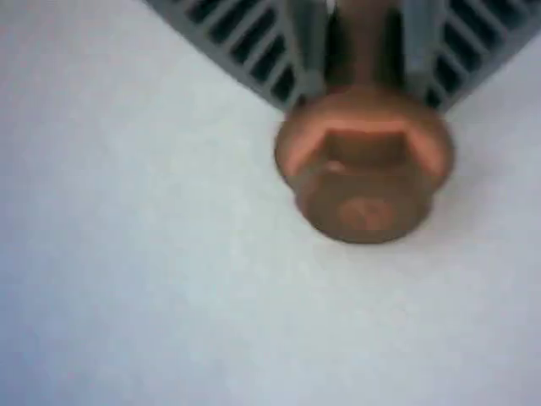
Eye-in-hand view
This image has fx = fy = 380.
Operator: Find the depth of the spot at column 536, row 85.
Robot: Somewhere near 11.9 cm.
